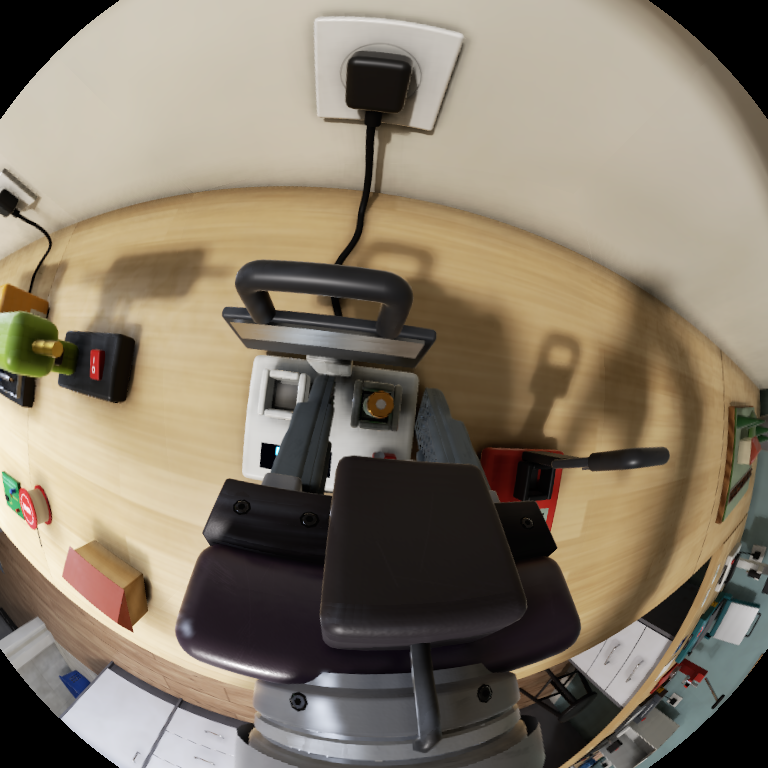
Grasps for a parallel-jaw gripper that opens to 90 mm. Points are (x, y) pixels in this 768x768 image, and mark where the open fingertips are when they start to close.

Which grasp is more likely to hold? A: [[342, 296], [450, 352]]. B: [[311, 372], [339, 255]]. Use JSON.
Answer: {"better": "B", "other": "finger_hits_object"}

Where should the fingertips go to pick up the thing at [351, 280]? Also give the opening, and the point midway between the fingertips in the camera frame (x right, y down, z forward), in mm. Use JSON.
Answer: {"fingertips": [[307, 255], [359, 376]], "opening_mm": 55, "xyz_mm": [-20, -28, 105]}

